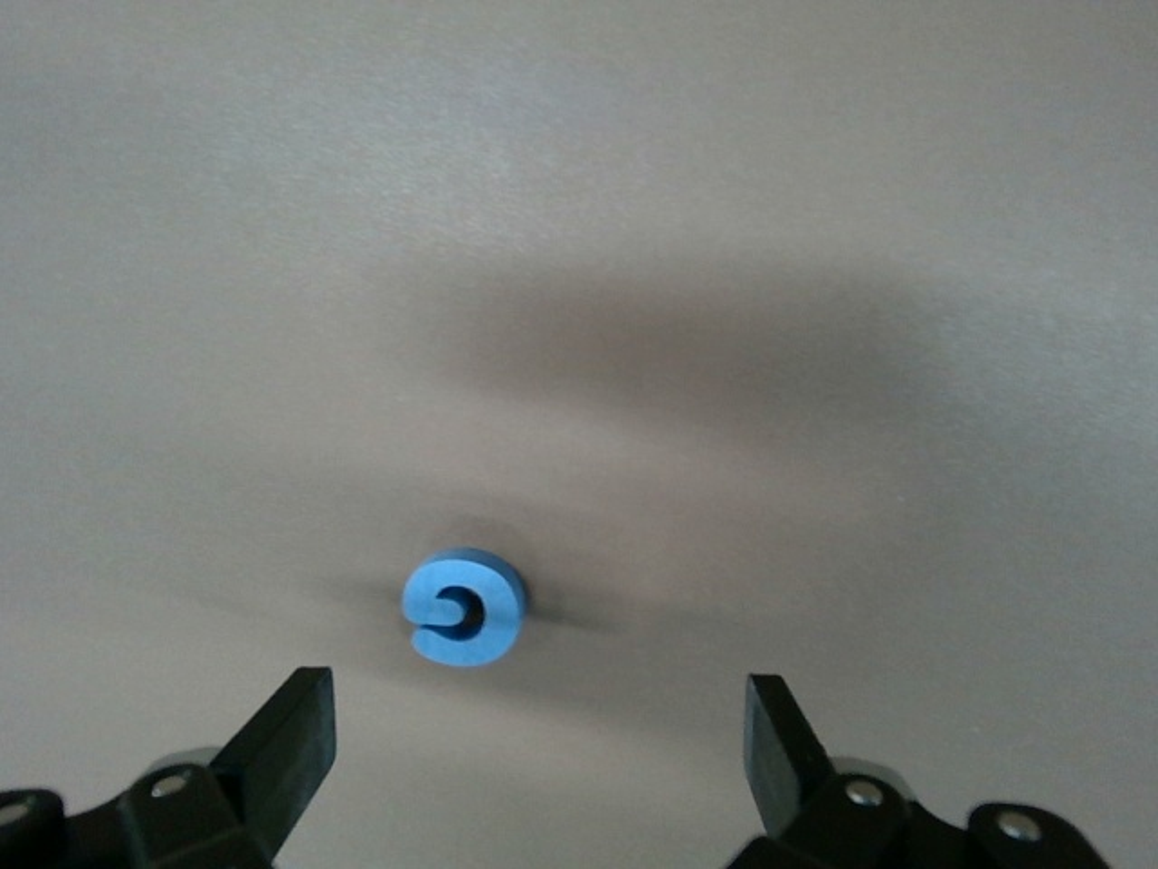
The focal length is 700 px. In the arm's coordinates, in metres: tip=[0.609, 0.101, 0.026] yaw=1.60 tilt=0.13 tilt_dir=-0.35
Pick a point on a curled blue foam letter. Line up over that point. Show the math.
Curled blue foam letter: at (464, 598)
Going straight down, the gripper lands at: (553, 640)
Offset right in the picture: about -0.024 m
Offset up in the picture: about 0.014 m
Picture right, in the arm's axes = (cos(yaw), sin(yaw)) = (cos(1.60), sin(1.60)) = (-0.029, 1.000)
Picture up, in the arm's axes = (-sin(yaw), cos(yaw)) = (-1.000, -0.029)
Move = offset right * picture right + offset up * picture up = -0.024 * (-0.029, 1.000) + 0.014 * (-1.000, -0.029) = (-0.013, -0.024) m
Target = tip + move = (0.609, 0.101) + (-0.013, -0.024) = (0.596, 0.077) m
Length of the move = sqrt((-0.013)^2 + (-0.024)^2) = 0.027 m
Lined up to begin with (within 0.02 m)? 0.027 >= 0.02, so no
